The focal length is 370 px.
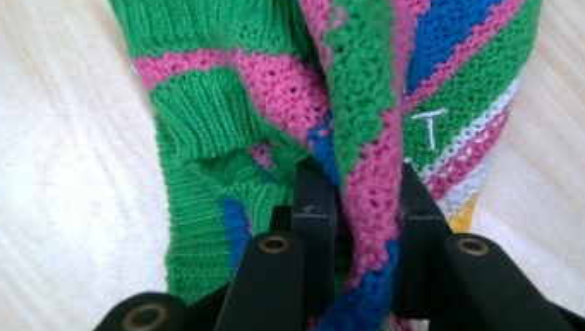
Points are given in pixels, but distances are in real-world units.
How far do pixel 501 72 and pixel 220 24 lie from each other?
77 mm

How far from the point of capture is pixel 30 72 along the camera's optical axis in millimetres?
133

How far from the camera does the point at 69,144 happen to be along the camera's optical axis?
0.421 ft

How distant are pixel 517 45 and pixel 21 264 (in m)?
0.165

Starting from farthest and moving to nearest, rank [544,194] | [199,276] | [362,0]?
[544,194], [199,276], [362,0]

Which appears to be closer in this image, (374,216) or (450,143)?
(374,216)

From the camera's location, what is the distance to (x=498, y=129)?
0.344 ft

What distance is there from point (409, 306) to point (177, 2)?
9.0 cm

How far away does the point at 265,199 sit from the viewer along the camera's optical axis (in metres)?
0.097

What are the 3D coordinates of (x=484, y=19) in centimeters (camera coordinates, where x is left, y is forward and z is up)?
(-5.5, 10.2, 4.1)

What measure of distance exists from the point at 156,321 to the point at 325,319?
36mm

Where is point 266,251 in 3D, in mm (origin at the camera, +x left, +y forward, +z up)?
(4, 67, -15)

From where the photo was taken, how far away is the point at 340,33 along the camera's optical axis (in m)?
0.072

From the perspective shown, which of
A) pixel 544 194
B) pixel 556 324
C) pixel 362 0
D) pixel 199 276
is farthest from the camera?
pixel 544 194

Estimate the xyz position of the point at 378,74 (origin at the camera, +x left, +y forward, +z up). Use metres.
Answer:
(-0.017, 0.071, 0.018)

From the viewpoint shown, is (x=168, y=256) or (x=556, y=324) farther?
(x=168, y=256)

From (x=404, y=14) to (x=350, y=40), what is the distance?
1.62 inches

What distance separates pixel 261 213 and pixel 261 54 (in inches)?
1.55

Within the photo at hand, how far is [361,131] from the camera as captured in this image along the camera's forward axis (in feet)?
0.236

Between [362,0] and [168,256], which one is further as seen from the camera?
[168,256]

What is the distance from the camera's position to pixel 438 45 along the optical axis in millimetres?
102

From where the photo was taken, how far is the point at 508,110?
0.109 meters

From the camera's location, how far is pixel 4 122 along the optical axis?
131 mm
